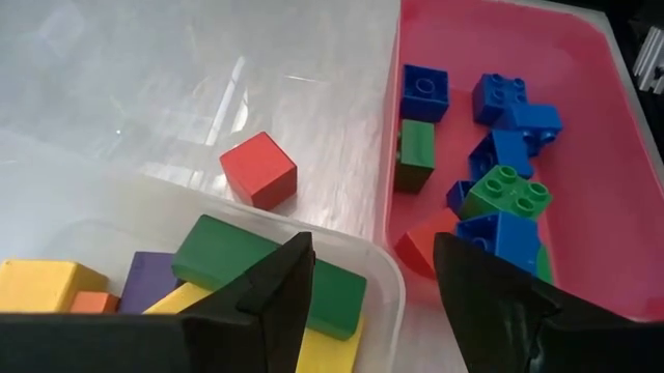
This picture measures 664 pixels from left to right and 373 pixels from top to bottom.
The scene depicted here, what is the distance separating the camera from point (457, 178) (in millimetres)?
222

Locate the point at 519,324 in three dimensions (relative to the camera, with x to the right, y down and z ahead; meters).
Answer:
(0.034, 0.025, 0.061)

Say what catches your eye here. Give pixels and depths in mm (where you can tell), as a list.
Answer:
- red tray (623,155): 174 mm
- red cube (260,168): 178 mm
- clear tub (374,260)

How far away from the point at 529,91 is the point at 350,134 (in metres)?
0.141

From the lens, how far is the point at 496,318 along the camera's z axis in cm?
6.9

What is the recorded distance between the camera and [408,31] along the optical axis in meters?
0.227

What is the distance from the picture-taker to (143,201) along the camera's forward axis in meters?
0.193

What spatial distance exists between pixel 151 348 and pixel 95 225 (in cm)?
18.6

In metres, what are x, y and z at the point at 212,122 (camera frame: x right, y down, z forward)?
(-0.082, -0.045, 0.223)

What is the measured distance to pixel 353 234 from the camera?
7.70 inches

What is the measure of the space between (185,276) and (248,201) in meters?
0.062

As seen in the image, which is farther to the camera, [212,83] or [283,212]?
[212,83]

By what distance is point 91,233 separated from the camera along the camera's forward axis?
18.1cm

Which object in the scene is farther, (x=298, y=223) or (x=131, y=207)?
(x=131, y=207)

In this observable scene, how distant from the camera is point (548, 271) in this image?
0.165 m

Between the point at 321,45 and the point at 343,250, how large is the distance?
0.196 meters

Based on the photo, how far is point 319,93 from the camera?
0.244 metres

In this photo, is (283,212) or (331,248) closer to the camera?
(331,248)
